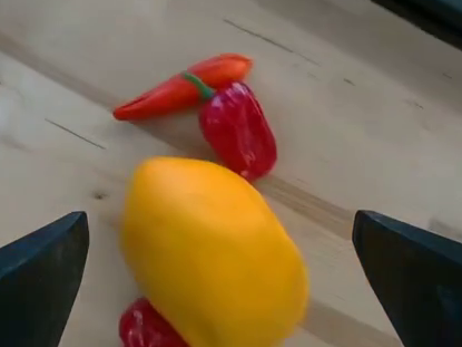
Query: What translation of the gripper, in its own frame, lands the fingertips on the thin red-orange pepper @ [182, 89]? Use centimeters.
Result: 1.5 cm to the left; 3.3 cm up; 4.8 cm forward
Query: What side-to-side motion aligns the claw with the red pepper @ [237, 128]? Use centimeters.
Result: 0.6 cm to the right
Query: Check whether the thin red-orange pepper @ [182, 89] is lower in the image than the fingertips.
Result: No
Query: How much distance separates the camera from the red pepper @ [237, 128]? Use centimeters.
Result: About 13.6 cm
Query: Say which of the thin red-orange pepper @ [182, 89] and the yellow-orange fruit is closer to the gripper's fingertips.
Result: The yellow-orange fruit
